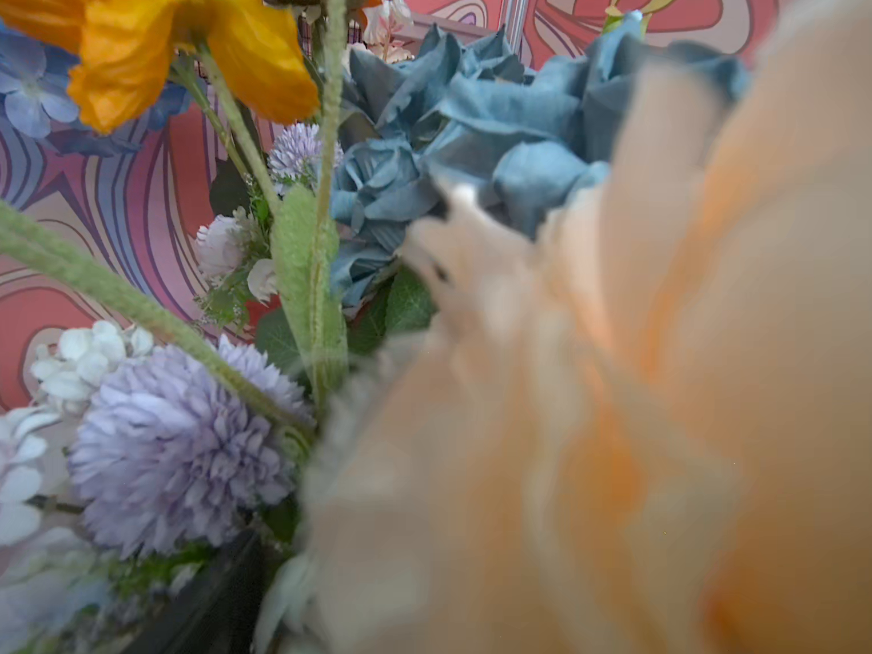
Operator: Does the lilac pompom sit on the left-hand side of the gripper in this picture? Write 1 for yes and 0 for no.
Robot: 1
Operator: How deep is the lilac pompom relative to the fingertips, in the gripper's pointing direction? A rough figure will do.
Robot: Approximately 2 centimetres.
